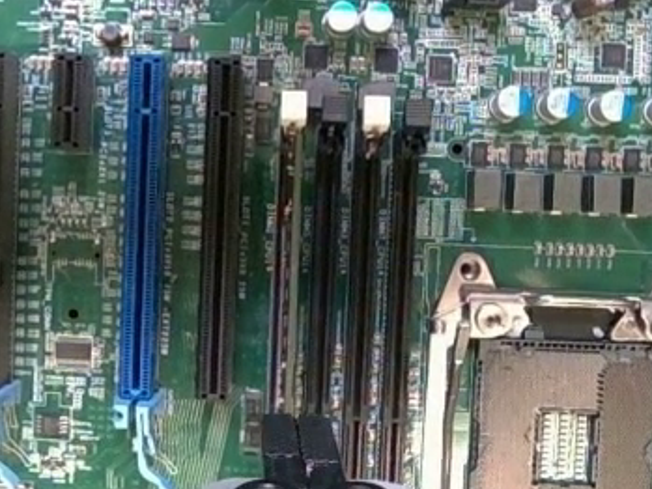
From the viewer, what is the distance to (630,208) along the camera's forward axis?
202mm

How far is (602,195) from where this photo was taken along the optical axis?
0.659ft

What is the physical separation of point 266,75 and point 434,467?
11.5 centimetres

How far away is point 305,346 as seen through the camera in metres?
0.200

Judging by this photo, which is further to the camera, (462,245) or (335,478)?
(462,245)

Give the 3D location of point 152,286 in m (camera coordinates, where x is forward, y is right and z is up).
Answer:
(0.188, -0.045, -0.011)

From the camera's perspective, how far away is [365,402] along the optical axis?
200 mm

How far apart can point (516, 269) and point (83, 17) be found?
0.136m

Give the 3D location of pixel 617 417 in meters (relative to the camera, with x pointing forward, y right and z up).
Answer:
(0.208, 0.078, -0.046)

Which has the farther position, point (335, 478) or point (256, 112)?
point (256, 112)

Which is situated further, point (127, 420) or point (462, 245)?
point (462, 245)

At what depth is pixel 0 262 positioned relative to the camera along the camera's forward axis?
0.617 feet

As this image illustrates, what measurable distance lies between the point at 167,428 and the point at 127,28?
110 millimetres

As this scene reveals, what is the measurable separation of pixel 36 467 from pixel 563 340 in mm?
148

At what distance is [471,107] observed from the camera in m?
0.203

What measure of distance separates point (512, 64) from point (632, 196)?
0.047 meters

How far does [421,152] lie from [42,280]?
0.352 ft

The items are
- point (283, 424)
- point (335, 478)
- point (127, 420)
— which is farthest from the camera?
point (127, 420)

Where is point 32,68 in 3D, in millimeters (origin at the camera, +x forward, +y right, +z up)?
(191, -80, 48)

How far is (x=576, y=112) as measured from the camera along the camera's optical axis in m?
0.205

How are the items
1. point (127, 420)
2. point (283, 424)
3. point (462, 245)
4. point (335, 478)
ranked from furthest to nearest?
point (462, 245) > point (127, 420) > point (283, 424) > point (335, 478)

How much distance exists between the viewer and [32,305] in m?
0.195

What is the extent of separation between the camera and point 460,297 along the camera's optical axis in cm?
20.3
